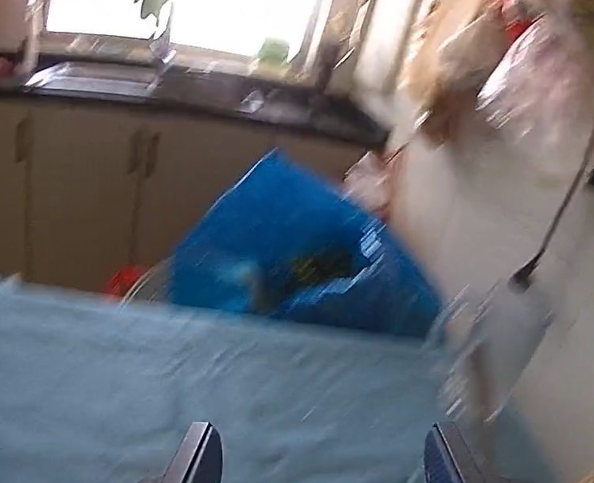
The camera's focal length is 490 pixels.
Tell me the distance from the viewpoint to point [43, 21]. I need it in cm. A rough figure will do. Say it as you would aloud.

one hundred seventy-one centimetres

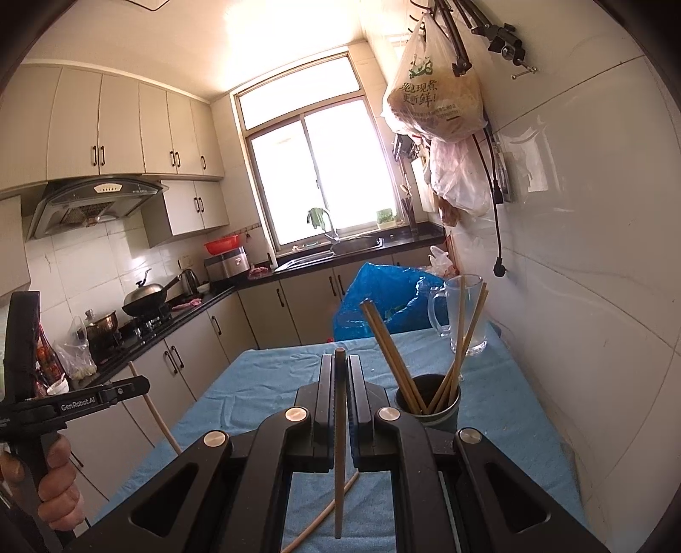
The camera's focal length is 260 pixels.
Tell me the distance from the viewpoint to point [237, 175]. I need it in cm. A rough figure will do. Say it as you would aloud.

two hundred five centimetres

